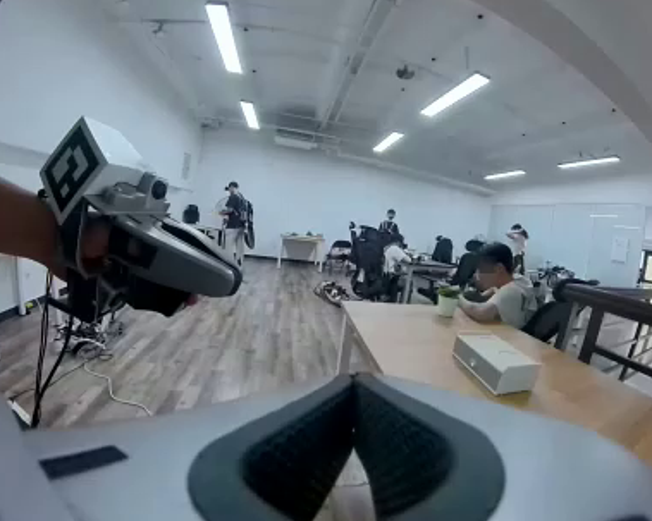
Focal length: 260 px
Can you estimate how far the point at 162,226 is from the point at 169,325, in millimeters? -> 2670 mm
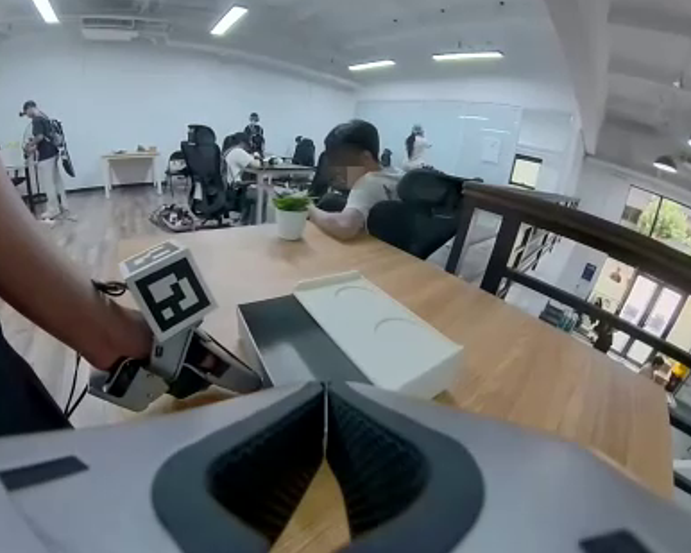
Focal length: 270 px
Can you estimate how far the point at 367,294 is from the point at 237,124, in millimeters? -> 5599 mm
